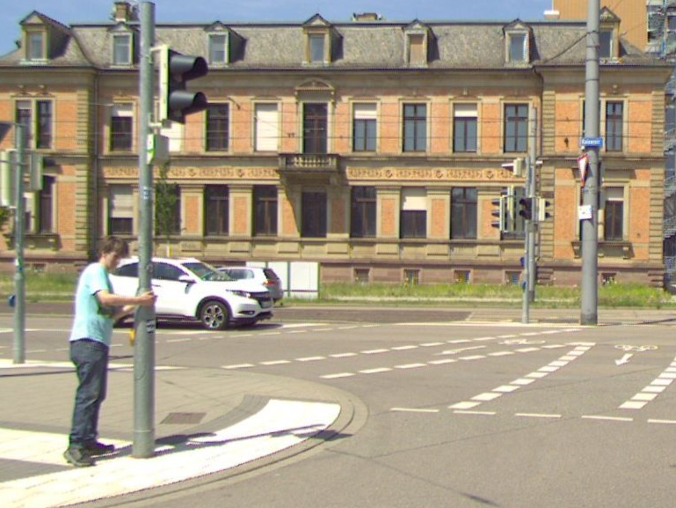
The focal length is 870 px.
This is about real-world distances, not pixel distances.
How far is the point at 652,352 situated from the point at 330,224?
3204cm

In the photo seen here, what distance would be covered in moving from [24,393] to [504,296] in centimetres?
2875

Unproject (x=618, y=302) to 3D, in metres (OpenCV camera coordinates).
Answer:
(10.69, 1.77, 32.13)

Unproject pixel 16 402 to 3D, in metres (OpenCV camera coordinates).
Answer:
(-3.36, 1.53, 10.02)

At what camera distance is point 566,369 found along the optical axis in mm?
12553

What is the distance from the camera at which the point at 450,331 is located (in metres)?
18.7

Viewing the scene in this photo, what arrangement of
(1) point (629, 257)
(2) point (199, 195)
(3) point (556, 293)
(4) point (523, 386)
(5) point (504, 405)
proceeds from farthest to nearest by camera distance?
(2) point (199, 195) → (1) point (629, 257) → (3) point (556, 293) → (4) point (523, 386) → (5) point (504, 405)

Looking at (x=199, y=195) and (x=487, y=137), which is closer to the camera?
(x=487, y=137)

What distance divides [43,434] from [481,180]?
3719cm

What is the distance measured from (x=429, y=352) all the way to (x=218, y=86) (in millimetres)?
34326

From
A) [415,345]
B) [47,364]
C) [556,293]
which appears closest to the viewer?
[47,364]

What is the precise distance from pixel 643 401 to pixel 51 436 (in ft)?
20.0

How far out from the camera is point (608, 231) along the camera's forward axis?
41.7 metres

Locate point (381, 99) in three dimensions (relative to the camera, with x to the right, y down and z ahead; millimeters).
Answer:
(2300, -7599, 44972)

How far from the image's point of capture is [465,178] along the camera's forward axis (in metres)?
43.8

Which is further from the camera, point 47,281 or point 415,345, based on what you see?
point 47,281

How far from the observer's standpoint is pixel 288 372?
13185 mm

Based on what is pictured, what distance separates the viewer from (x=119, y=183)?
48.6 m

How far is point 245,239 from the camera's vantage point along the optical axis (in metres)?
46.7

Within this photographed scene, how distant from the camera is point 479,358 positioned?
13997 mm

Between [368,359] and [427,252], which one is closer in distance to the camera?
[368,359]

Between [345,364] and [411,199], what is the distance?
31385 millimetres

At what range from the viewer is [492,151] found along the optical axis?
43.4 meters
